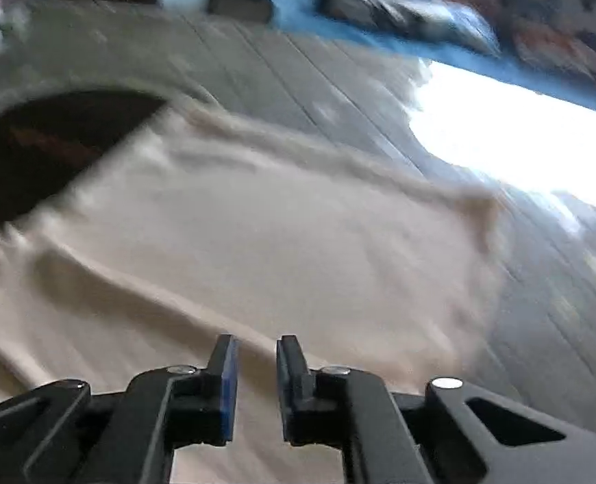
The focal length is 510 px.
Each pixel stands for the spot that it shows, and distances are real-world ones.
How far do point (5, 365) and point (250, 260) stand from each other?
15.5cm

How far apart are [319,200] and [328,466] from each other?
7.56 inches

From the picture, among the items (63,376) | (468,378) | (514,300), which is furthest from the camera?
(514,300)

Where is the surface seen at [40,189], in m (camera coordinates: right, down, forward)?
(-0.194, -0.039, 0.349)

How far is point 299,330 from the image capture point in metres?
0.271

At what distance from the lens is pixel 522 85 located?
140.8cm

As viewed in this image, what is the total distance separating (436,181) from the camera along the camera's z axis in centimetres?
39.3

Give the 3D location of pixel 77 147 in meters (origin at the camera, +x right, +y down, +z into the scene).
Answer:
(-0.185, -0.079, 0.394)

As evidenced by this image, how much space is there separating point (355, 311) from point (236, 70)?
0.335m

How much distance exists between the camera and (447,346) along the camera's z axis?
264 millimetres

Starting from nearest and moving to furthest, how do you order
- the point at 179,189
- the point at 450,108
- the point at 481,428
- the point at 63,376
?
the point at 481,428 → the point at 63,376 → the point at 179,189 → the point at 450,108

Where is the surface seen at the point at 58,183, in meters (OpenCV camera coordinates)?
(-0.182, -0.044, 0.356)

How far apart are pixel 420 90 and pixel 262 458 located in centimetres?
42.5

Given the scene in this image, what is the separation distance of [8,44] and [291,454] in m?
0.624

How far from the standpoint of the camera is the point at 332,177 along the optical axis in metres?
0.377

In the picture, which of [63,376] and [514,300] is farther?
[514,300]

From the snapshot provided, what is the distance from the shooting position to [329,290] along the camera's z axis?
29.4 cm

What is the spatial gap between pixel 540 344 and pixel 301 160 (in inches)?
8.70

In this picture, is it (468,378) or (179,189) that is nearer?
(468,378)

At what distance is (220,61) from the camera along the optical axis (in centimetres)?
53.2

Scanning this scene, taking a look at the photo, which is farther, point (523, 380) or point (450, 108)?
point (450, 108)

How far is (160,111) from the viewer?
17.40 inches

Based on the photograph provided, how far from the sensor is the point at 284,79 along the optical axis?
505 mm
